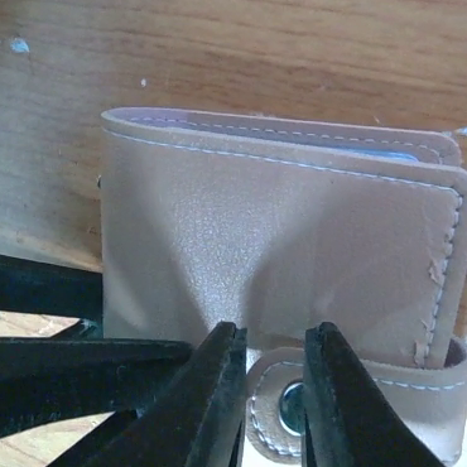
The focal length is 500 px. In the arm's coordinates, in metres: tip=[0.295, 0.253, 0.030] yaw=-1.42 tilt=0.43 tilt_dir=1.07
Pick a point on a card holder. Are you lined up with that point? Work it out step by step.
Card holder: pixel (274, 226)
Going straight down, the gripper lands at: (279, 342)
Offset right in the image: about 0.000 m
Offset up in the image: about 0.023 m
Image right, in the arm's axes = (cos(yaw), sin(yaw)) = (cos(-1.42), sin(-1.42)) = (0.150, -0.989)
Image up, in the arm's axes = (-sin(yaw), cos(yaw)) = (0.989, 0.150)
Move = offset right * image right + offset up * image up = 0.000 * (0.150, -0.989) + 0.023 * (0.989, 0.150) = (0.023, 0.003) m
New position = tip + move = (0.295, 0.253) + (0.023, 0.003) = (0.318, 0.256) m
Distance to move = sqrt(0.023^2 + 0.003^2) = 0.023 m
Lined up (within 0.02 m)? 0.023 >= 0.02, so no
